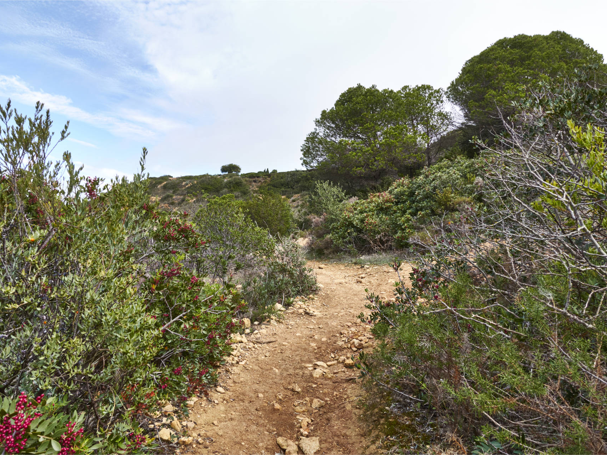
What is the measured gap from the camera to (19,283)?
1.97 m

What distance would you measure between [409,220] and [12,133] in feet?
32.9

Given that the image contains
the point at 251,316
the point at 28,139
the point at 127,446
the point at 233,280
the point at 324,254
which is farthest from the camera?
the point at 324,254

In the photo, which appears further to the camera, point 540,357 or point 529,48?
point 529,48

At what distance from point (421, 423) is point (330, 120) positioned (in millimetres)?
23181

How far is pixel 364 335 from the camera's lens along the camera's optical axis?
16.2 feet

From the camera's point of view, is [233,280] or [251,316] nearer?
[251,316]

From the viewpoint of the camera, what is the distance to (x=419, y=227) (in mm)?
10412

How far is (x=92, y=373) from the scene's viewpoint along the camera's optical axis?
84.9 inches

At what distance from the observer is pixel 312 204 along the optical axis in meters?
16.8

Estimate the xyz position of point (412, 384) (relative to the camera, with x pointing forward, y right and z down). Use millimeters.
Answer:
(3037, 997, 1449)

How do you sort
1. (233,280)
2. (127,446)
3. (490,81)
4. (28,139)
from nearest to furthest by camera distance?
1. (127,446)
2. (28,139)
3. (233,280)
4. (490,81)

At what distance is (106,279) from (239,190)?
30.2 m

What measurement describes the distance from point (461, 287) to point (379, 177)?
20043 millimetres

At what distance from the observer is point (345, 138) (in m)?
23.5

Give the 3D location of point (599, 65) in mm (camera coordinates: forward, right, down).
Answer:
(4565, 3985, -2193)

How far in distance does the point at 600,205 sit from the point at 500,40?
2674 centimetres

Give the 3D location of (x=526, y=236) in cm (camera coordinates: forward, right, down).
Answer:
(203, 135, 5)

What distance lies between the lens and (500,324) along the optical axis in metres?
2.70

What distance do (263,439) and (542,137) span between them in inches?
174

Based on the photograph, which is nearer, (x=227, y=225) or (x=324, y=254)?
(x=227, y=225)

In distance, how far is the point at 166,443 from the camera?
2.76 m

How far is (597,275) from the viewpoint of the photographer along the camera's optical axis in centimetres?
237
